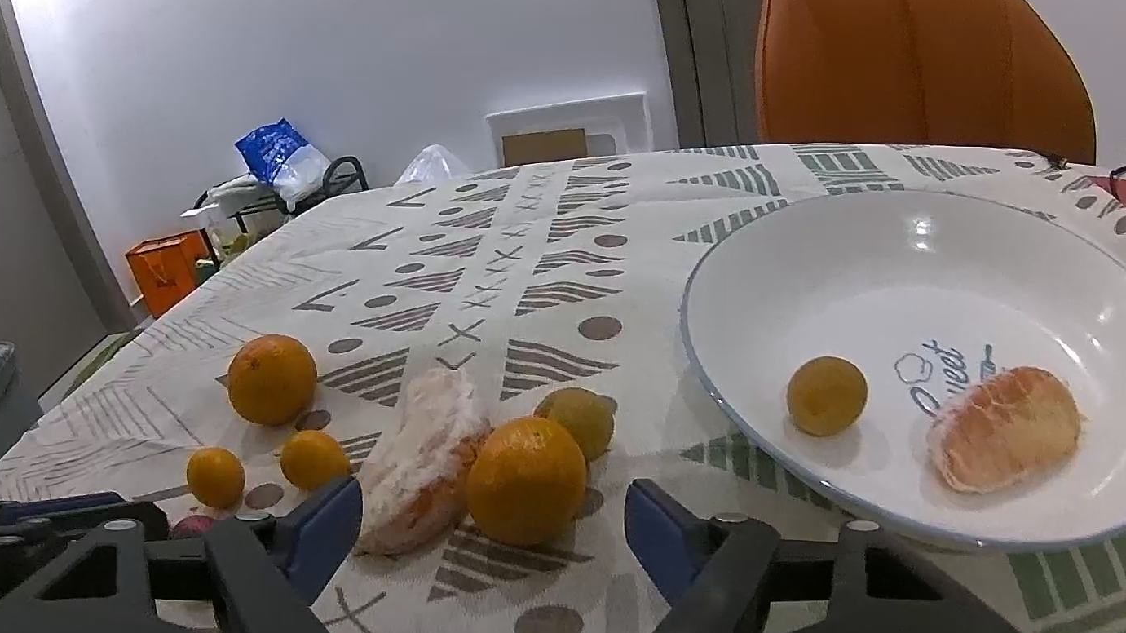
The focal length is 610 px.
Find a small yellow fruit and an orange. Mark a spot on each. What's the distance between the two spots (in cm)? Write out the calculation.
Small yellow fruit: pixel (829, 389), depth ≈ 17.4 cm
Orange: pixel (525, 485), depth ≈ 17.1 cm
Gap in the image plane ≈ 10.2 cm
Depth gap = 17.4 - 17.1 = 0.3 cm
Total distance = sqrt(gap in the image plane^2 + depth gap^2) = sqrt(10.2^2 + 0.3^2) = 10.2 cm
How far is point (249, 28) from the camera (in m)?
1.75
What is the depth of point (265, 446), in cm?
26.4
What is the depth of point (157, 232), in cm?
239.3
